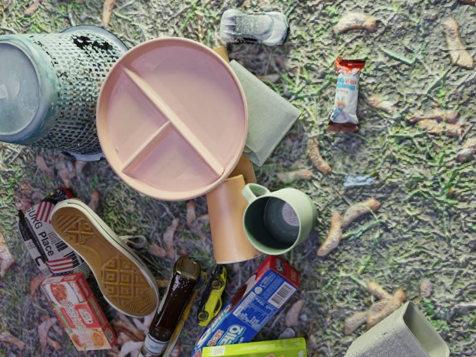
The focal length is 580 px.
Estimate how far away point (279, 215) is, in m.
0.791
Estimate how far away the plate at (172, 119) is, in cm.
83.2
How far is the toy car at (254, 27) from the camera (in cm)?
84.3
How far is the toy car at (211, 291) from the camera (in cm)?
92.7
